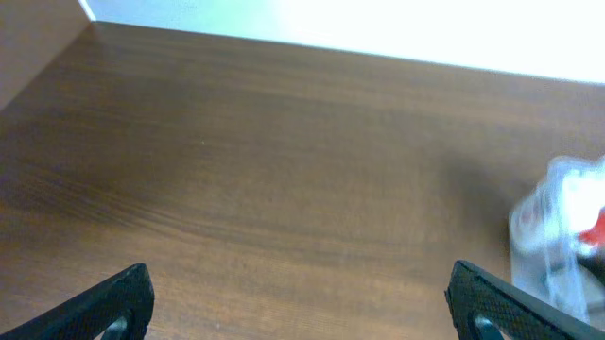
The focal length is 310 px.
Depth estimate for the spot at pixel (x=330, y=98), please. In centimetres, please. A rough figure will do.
52 cm

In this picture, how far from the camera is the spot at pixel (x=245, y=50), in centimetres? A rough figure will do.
59 cm

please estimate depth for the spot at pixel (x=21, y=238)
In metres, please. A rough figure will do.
0.37 m

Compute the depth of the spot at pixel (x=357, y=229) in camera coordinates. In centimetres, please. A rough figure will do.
39 cm

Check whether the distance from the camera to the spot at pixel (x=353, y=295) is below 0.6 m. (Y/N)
Y

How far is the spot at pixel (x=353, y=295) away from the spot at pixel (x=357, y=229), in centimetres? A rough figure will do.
8 cm

